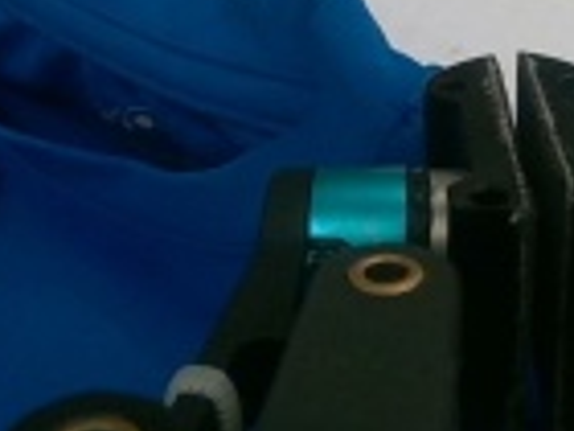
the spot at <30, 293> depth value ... 223 mm
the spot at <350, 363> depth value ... 63 mm
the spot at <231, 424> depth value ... 69 mm
